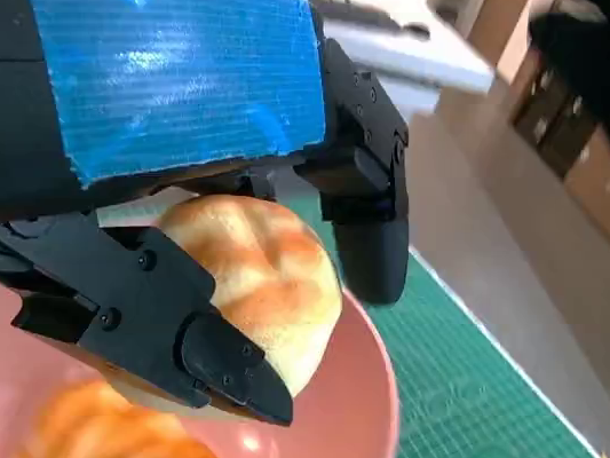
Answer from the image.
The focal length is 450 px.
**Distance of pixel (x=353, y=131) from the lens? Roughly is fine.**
I'd say 12 cm.

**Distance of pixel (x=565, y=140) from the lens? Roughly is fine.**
I'd say 275 cm.

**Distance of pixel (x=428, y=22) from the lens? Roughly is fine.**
I'd say 139 cm.

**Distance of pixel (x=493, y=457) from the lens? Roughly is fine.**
I'd say 30 cm.

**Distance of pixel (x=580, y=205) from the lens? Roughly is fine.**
I'd say 255 cm.

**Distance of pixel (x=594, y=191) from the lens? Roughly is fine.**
I'd say 246 cm.

